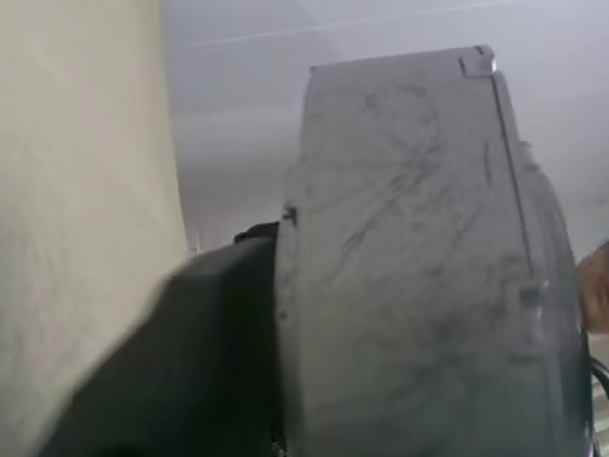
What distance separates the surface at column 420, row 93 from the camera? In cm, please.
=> About 9.1 cm.
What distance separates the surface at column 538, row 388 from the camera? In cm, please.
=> About 6.6 cm.
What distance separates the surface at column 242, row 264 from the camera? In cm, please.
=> About 8.7 cm.
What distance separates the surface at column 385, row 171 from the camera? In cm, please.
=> About 8.3 cm.
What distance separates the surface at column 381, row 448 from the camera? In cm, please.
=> About 6.8 cm.
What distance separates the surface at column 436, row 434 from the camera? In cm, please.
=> About 6.7 cm.
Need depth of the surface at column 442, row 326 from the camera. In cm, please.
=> Approximately 7.0 cm.
